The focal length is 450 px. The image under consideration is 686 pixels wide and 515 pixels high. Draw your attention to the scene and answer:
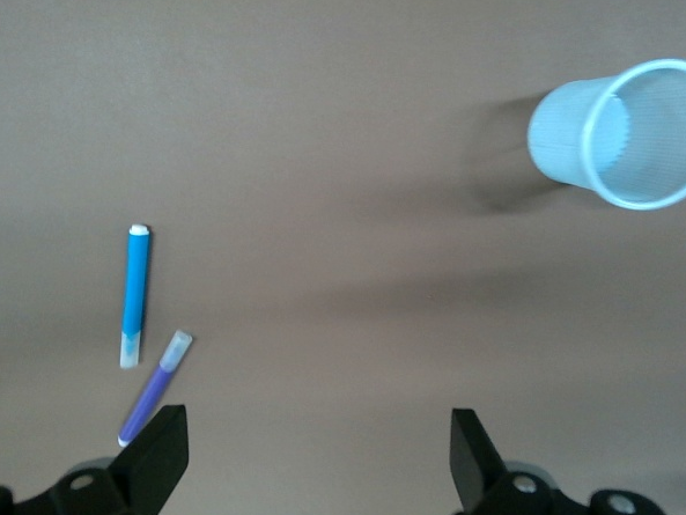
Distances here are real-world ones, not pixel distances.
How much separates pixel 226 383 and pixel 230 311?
0.07 meters

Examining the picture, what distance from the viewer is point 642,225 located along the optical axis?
1.261 feet

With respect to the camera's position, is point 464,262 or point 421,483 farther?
point 421,483

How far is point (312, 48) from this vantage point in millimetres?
345

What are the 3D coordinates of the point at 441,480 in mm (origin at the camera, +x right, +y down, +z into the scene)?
(102, 232, 460)

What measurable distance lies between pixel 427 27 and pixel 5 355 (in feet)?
1.55

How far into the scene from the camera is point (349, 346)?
1.367ft

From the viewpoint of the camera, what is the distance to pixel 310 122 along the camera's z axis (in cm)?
36.1

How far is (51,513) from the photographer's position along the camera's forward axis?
10.0 cm

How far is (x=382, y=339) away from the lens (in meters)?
0.41

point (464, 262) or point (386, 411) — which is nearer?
point (464, 262)

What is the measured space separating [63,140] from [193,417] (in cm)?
27.4

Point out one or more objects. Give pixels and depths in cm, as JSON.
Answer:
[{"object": "blue marker", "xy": [135, 296], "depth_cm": 39.4}, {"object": "blue cup", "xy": [628, 131], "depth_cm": 35.7}]

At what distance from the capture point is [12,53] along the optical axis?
0.35m

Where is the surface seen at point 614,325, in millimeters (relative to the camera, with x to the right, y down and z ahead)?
(255, 64, 411)

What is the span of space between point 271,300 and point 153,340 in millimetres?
118

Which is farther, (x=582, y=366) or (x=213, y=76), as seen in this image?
(x=582, y=366)

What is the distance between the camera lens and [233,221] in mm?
384
